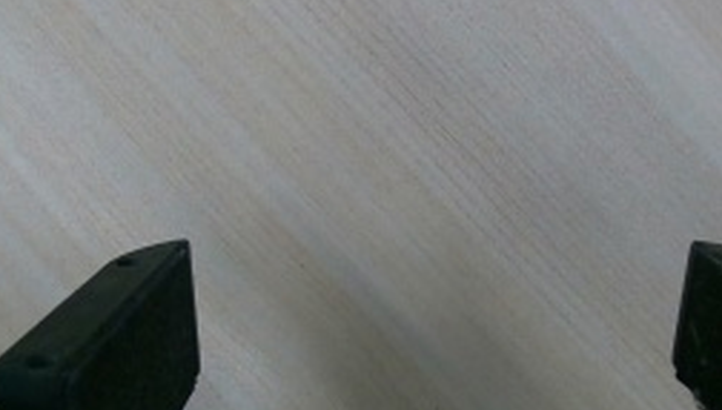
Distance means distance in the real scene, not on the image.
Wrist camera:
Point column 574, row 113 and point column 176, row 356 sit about 98 mm from each other.
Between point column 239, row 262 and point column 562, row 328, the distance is 73 mm.
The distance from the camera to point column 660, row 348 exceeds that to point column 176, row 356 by 49 mm.
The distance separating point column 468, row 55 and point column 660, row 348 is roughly 79 mm.
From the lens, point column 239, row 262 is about 135 mm away.
